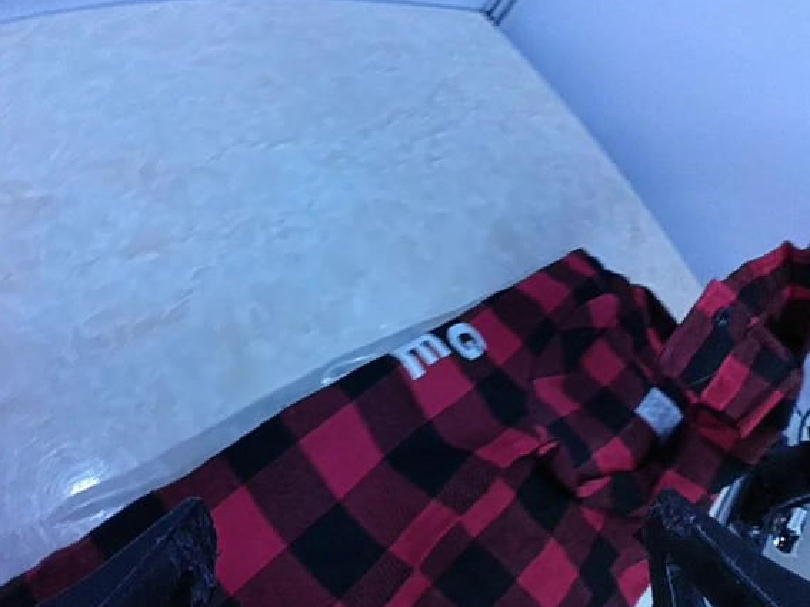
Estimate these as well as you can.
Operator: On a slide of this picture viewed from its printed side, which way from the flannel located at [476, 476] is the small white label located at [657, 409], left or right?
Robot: right
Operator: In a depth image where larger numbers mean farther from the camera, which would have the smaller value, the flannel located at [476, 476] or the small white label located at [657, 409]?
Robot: the flannel
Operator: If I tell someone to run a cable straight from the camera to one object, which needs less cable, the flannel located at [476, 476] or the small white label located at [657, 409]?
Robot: the flannel
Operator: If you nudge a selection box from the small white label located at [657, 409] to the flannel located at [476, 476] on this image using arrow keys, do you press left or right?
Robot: left
